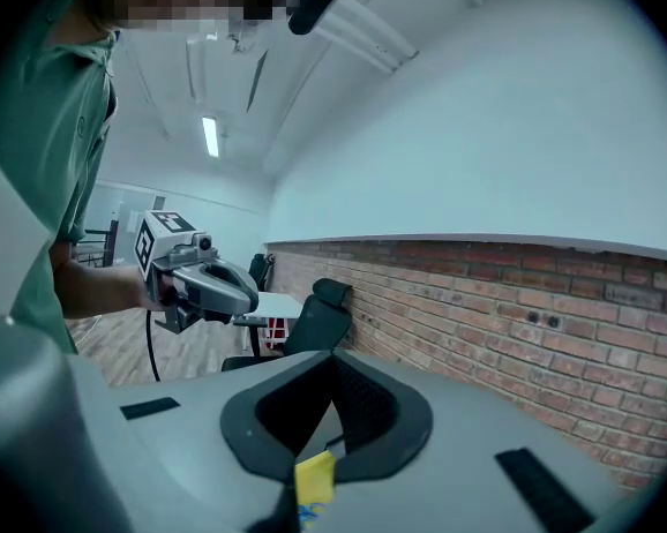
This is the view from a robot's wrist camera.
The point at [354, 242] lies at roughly 1.1 m from the camera.
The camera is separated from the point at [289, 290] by 2.1 m.
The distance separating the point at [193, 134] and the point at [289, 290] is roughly 3.9 m.
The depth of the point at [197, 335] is 1.9 m.
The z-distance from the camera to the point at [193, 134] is 2.5 m.
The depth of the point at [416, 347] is 0.7 m.
